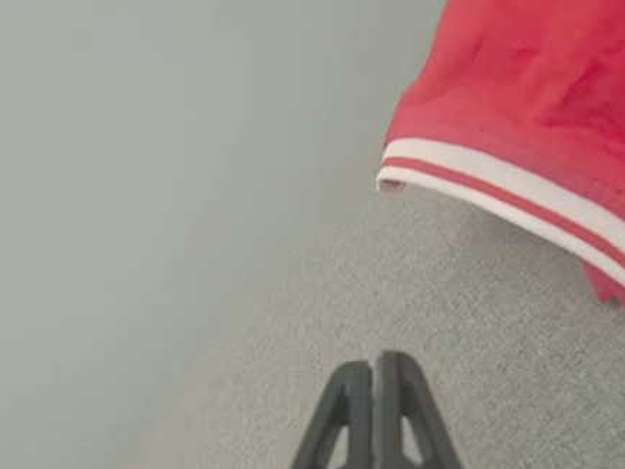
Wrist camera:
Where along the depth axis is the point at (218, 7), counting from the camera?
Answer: 28.7 in.
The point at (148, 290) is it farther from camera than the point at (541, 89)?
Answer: Yes.
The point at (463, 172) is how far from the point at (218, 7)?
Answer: 22.5 in.
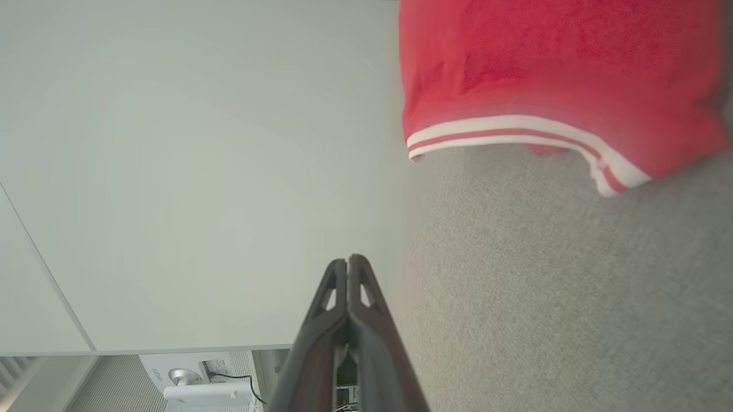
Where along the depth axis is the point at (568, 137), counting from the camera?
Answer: 5.8 in.
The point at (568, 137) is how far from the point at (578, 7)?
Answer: 1.9 in.
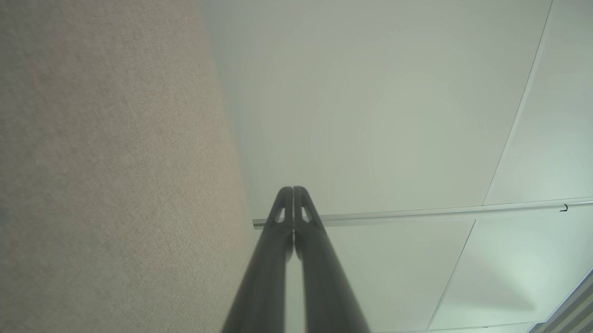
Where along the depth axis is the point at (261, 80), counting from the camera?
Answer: 24.4 in.
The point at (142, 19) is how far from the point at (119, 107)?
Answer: 3.9 in.
